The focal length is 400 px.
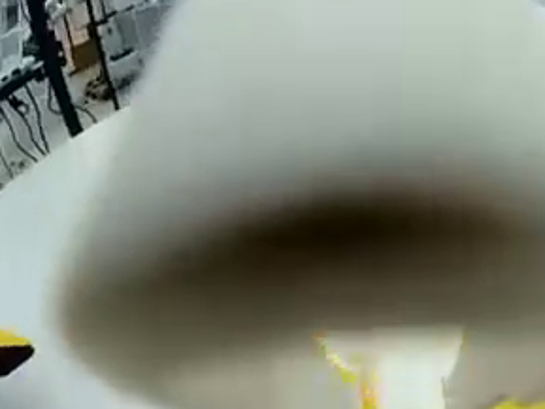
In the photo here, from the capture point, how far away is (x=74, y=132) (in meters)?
0.833

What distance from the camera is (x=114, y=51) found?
4.342 metres

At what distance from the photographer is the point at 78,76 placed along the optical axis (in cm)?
486.1

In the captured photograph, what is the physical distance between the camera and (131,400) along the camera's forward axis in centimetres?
18.5
